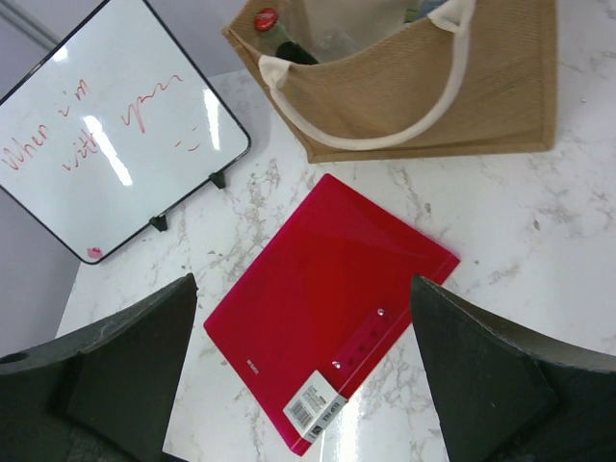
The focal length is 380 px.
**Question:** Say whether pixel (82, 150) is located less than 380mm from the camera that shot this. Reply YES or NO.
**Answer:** NO

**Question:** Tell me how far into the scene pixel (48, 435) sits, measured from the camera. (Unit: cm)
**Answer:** Along the camera's viewing axis, pixel (48, 435) is 6.5cm out.

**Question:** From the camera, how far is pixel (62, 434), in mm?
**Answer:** Pixel (62, 434) has a depth from the camera of 68mm.

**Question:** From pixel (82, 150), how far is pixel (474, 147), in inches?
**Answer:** The direct distance between pixel (82, 150) and pixel (474, 147) works out to 24.6in.

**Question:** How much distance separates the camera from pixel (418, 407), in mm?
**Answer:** Pixel (418, 407) lies at roughly 433mm from the camera.

